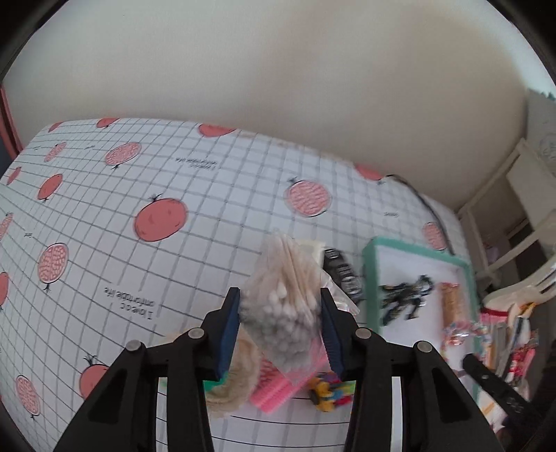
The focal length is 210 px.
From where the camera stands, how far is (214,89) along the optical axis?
0.32 meters

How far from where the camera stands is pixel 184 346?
67 millimetres

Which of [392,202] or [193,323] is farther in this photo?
[392,202]

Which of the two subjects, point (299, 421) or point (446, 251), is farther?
point (446, 251)

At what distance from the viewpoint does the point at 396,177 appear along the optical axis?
1.321ft

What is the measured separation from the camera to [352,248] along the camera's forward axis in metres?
0.25

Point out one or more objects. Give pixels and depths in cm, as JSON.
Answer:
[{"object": "gridded tablecloth", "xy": [195, 194], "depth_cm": 24.8}]

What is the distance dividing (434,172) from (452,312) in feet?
1.08

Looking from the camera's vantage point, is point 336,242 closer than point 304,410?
No

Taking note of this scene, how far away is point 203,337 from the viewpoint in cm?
7.3

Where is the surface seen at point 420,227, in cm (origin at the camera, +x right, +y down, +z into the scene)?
(24.4, -1.8, 30.4)

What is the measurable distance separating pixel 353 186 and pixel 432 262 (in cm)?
17.3

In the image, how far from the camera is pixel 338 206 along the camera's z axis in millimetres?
283

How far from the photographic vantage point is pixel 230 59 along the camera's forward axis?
0.27 meters

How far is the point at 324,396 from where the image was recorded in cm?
13.4

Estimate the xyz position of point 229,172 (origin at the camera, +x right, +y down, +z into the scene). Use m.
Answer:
(-0.064, -0.088, 0.276)

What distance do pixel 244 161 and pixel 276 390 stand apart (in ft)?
0.93

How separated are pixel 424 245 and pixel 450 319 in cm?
12.9
